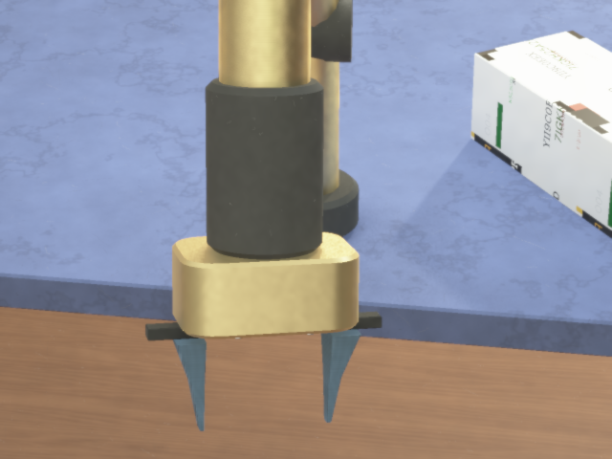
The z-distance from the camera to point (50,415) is 2.4 metres.
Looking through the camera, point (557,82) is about 1.5 metres away.
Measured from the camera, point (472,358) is 2.6 metres away.
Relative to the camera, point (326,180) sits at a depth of 1.4 metres.
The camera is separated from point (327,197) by 1.4 metres.
